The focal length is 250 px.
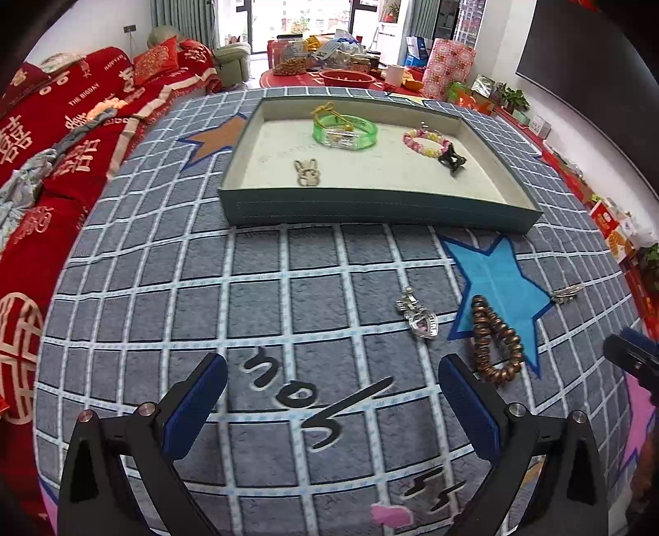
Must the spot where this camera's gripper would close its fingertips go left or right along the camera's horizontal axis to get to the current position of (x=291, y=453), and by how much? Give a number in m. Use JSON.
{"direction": "left", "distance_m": 0.021}

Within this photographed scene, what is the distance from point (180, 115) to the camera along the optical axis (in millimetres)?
316

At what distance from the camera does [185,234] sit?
175 millimetres

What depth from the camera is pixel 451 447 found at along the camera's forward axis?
0.110 metres

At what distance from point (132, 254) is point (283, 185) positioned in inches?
5.69

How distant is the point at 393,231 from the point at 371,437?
0.143 meters

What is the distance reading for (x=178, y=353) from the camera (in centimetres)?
12.8

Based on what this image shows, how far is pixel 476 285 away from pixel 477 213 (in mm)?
62

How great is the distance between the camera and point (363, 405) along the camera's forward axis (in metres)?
0.123

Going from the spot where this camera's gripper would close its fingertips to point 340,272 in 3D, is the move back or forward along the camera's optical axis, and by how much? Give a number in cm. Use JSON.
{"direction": "forward", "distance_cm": 3.5}

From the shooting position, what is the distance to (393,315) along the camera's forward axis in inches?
5.99

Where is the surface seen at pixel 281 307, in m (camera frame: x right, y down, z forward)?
(-0.031, 0.015, 0.150)

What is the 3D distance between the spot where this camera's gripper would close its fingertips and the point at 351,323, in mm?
23

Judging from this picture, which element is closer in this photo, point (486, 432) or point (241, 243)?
point (486, 432)

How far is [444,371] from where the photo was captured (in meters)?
0.103

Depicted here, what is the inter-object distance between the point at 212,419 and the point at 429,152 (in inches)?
12.47

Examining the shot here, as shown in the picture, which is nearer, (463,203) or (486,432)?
(486,432)

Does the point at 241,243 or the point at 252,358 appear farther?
the point at 241,243

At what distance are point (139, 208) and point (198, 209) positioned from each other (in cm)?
7.9

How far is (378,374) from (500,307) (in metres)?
0.109

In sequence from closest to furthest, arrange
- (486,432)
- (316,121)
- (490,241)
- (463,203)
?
1. (486,432)
2. (463,203)
3. (490,241)
4. (316,121)

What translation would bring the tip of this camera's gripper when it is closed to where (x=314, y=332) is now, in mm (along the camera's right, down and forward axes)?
(-10, -6, 13)

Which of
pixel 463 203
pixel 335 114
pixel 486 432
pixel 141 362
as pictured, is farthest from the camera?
pixel 335 114

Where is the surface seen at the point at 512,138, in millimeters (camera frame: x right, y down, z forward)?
(392, -312, 383)

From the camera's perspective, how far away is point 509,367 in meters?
0.125

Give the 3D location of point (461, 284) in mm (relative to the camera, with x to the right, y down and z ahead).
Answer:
(93, 2, 168)

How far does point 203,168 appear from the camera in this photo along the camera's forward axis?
0.222 meters
